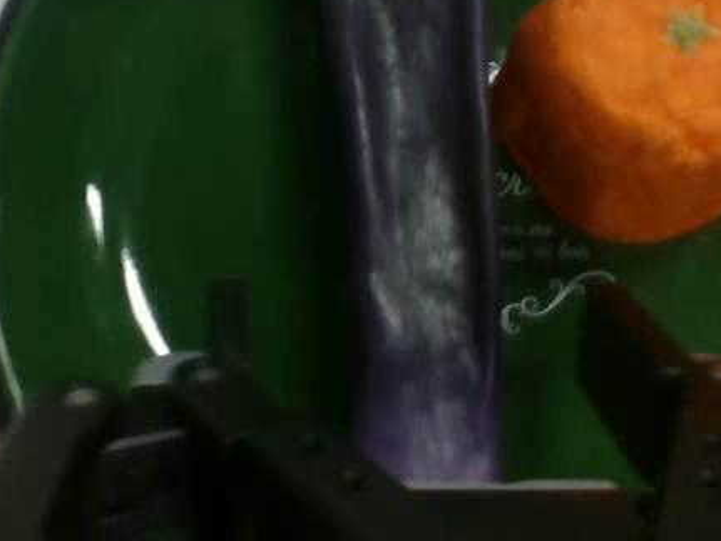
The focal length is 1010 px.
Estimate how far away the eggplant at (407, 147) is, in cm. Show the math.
Real size ≈ 3.0 cm
Edges: (348, 152), (490, 142)
Apparent size = √((490 - 348)² + (152 - 142)²) = 142 px
Depth = focal length · real size / apparent size = 1010 · 3.0 / 142 = 21.3 cm
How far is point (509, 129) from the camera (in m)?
0.235
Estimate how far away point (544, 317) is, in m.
0.233
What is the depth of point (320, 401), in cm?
23.0
